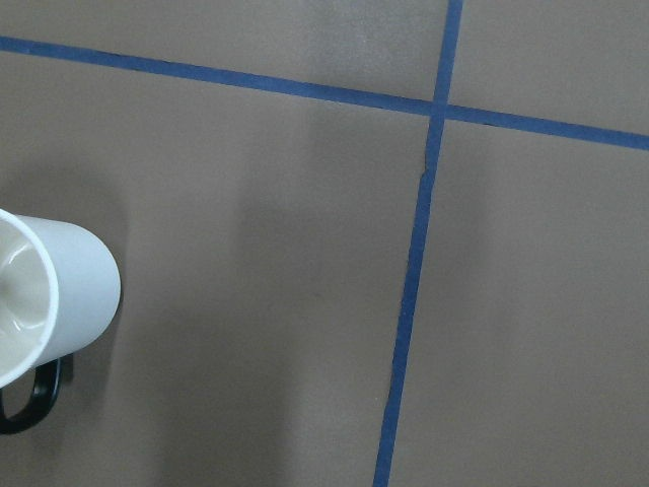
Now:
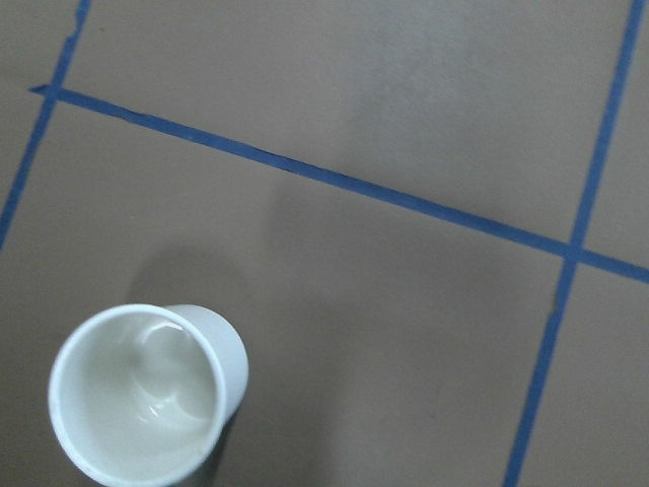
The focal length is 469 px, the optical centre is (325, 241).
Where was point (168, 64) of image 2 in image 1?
out of view
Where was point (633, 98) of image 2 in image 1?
out of view
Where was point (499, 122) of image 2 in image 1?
out of view
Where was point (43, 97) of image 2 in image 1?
out of view
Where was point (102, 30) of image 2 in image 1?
out of view
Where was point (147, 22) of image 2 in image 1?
out of view
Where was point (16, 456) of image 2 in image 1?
out of view
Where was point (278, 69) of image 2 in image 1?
out of view
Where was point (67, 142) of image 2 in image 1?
out of view
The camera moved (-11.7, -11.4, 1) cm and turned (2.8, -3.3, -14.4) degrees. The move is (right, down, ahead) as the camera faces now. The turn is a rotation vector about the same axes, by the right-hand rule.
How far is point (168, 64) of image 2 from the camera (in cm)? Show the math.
Same point in image 1: out of view, so can't triangulate
Depth ≈ 33.6 cm
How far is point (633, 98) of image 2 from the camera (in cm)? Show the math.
Same point in image 1: out of view, so can't triangulate
Depth ≈ 32.3 cm
